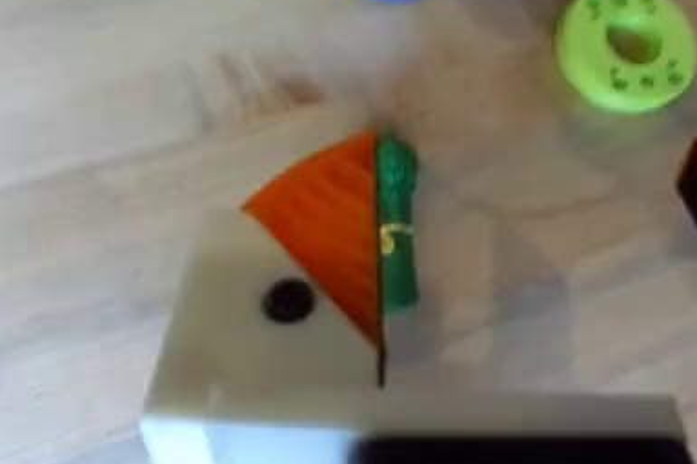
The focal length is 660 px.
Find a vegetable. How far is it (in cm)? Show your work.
Pixel: (395, 221)
Edge pixels: (396, 137), (396, 312)
Size in pixels = 312 - 137 = 175 px
True size ~ 9.9 cm
Depth = focal length * true size / size in pixels = 660 * 9.9 / 175 = 37.3 cm
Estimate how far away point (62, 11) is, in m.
0.399
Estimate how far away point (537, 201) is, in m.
0.402
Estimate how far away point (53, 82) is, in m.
0.381
